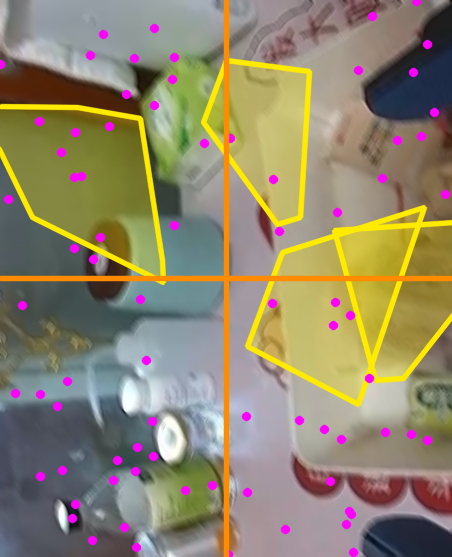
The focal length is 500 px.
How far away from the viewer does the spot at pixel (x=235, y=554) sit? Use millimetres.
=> 529 millimetres
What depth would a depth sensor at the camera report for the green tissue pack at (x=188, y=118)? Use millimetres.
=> 533 millimetres
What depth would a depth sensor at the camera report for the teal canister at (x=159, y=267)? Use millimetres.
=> 505 millimetres
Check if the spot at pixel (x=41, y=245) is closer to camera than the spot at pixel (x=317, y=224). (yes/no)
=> No
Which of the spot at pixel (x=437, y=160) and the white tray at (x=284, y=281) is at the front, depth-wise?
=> The spot at pixel (x=437, y=160)
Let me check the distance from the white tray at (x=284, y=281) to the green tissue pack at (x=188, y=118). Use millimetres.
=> 251 millimetres
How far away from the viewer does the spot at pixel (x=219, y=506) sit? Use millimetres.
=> 518 millimetres
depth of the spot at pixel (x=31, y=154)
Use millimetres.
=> 569 millimetres
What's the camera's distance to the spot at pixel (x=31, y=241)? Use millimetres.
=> 553 millimetres
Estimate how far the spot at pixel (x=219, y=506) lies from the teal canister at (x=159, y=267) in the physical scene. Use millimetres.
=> 273 millimetres
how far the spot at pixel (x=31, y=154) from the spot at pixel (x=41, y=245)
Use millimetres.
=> 116 millimetres
